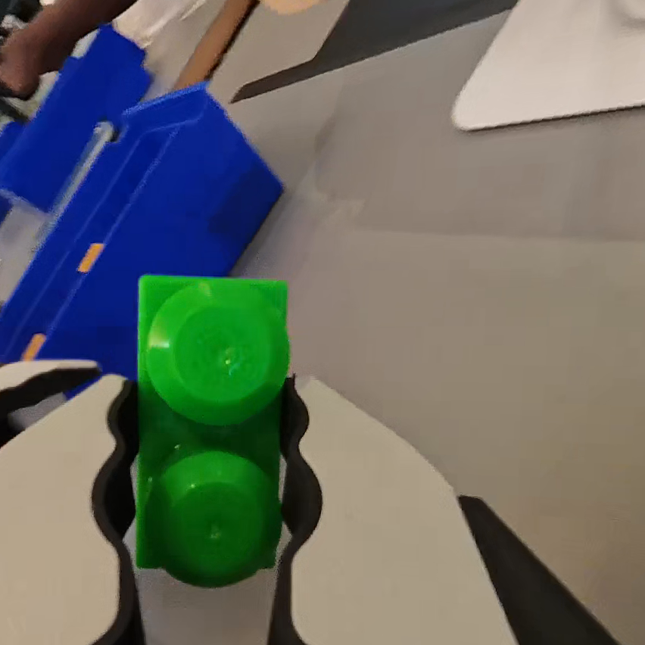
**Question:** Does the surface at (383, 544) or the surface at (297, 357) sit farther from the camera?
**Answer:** the surface at (297, 357)

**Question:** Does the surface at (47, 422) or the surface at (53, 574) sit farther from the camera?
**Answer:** the surface at (47, 422)

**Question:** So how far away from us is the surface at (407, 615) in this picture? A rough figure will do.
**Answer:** 7cm

